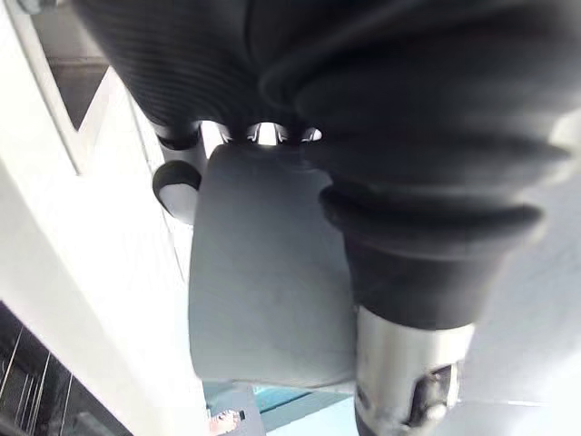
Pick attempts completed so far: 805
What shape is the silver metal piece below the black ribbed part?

Roughly cylindrical.

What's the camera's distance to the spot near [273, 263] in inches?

3 inches

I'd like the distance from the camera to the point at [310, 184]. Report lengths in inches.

3 inches

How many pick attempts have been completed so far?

805 pick attempts have been completed so far.

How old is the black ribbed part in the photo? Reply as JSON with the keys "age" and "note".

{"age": null, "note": "The photo can't show how old it is."}

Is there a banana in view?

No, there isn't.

